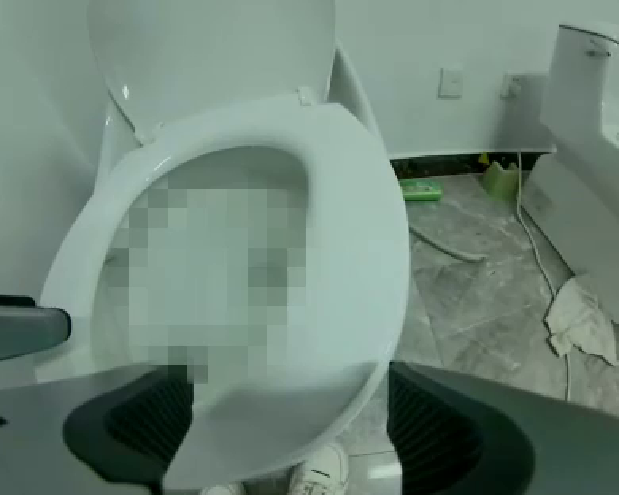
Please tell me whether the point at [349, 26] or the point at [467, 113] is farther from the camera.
The point at [467, 113]
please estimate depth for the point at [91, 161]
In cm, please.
Roughly 64.6 centimeters
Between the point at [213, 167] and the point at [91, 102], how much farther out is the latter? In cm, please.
Roughly 18.7 centimeters
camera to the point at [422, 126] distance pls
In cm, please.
Roughly 70.3 centimeters
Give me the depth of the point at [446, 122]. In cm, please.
Roughly 69.4 centimeters
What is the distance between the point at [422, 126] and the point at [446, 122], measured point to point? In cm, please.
Roughly 8.9 centimeters
